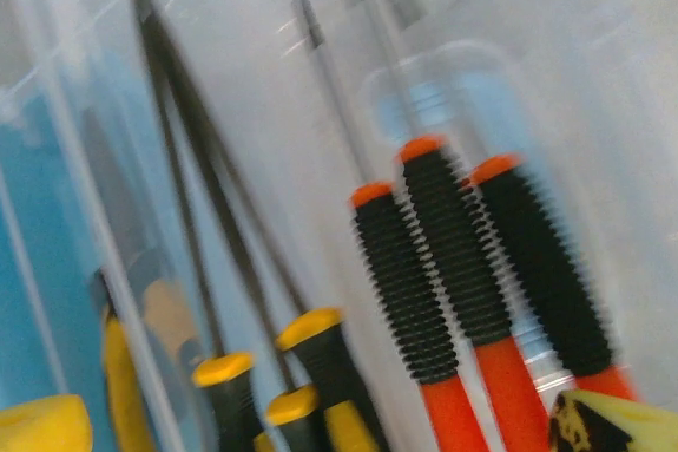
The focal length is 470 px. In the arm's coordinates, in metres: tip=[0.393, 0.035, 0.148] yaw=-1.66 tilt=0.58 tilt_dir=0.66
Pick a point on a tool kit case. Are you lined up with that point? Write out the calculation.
Tool kit case: pixel (545, 46)
Where the gripper would land: (353, 385)
Gap right in the picture ≈ 0.045 m
Gap up in the picture ≈ 0.110 m
Picture right, in the arm's axes = (cos(yaw), sin(yaw)) = (cos(-1.66), sin(-1.66)) = (-0.089, -0.996)
Picture up, in the arm's axes = (-sin(yaw), cos(yaw)) = (0.996, -0.089)
Move = gap right · picture right + gap up · picture up = 0.045 · (-0.089, -0.996) + 0.110 · (0.996, -0.089) = (0.106, -0.055) m
Goal = tip + move = (0.393, 0.035) + (0.106, -0.055) = (0.499, -0.020) m
Distance to move = √(0.106² + (-0.055)²) = 0.119 m
Lined up (within 0.02 m)? 0.119 ≥ 0.02, so no
